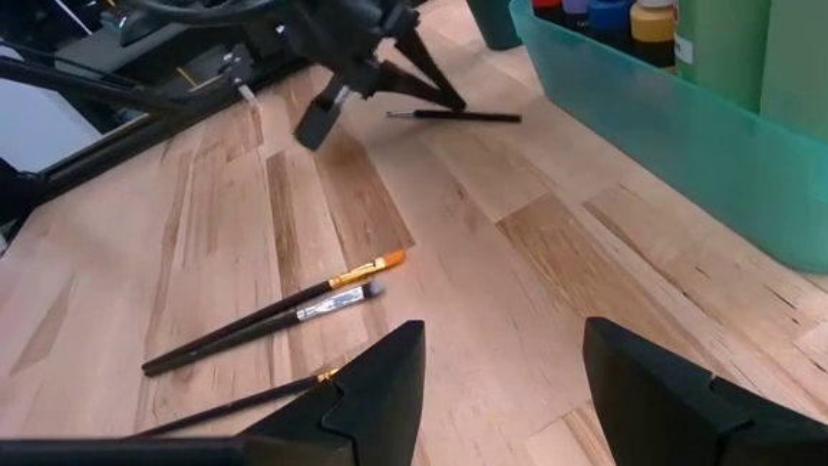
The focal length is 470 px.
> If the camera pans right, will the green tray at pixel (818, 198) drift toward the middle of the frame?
yes
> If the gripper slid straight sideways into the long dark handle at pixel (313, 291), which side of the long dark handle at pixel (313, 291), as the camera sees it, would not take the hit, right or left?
left
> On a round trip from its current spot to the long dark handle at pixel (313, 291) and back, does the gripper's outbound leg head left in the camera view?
yes
